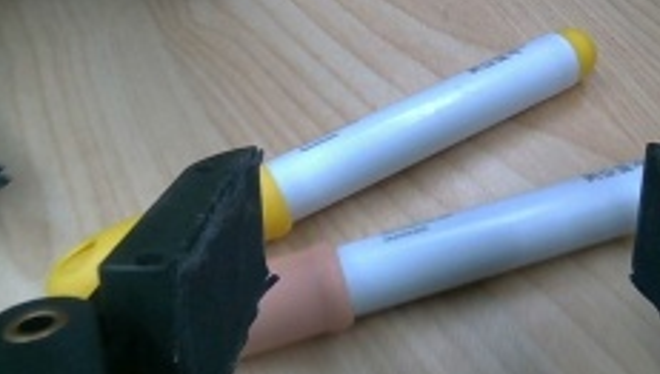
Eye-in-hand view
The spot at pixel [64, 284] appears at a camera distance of 105mm.
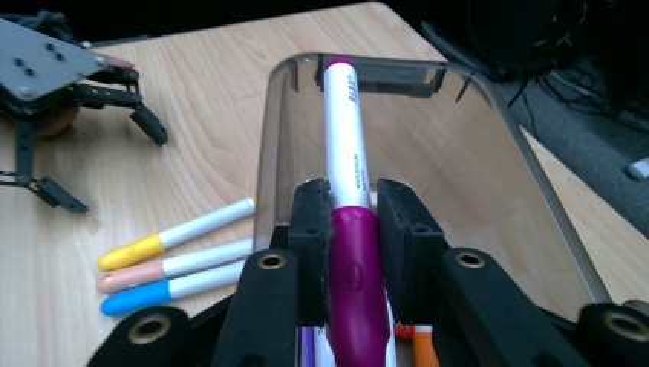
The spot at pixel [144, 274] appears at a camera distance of 248mm.
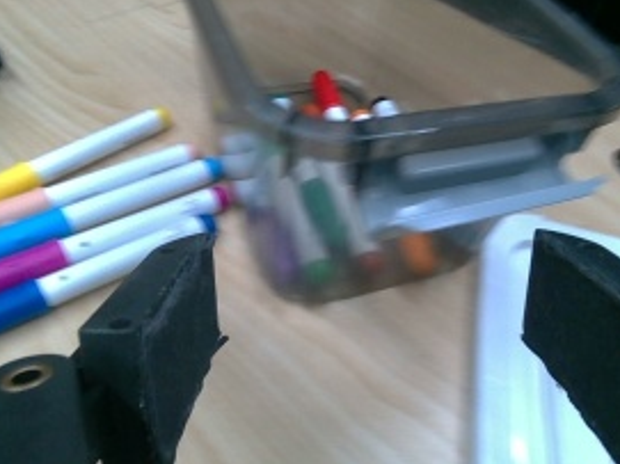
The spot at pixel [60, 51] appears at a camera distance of 379mm.
